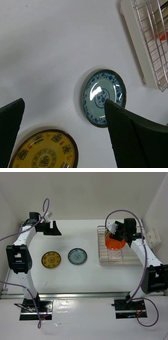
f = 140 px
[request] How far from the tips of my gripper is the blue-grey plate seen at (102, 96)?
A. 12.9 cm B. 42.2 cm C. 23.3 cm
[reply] C.
